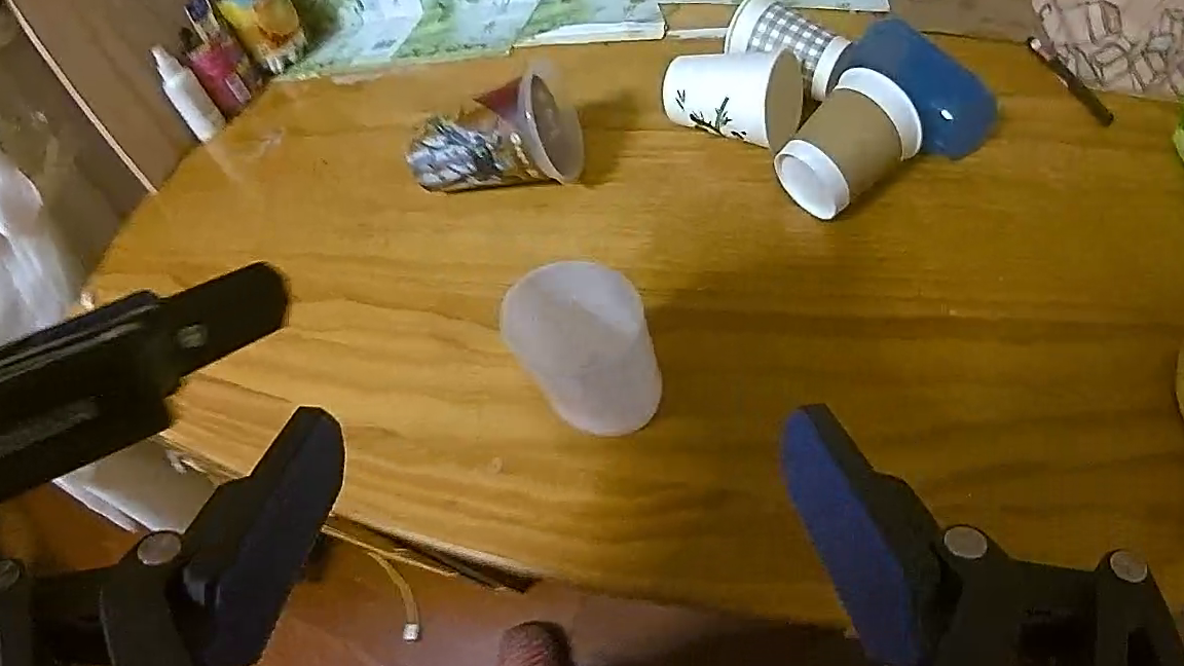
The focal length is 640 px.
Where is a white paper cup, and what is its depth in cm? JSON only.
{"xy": [746, 97], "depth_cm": 38.9}
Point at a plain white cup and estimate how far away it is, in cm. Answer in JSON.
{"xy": [575, 324], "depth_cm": 27.6}
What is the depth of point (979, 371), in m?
0.29
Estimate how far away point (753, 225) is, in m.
0.39
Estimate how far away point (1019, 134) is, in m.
0.38
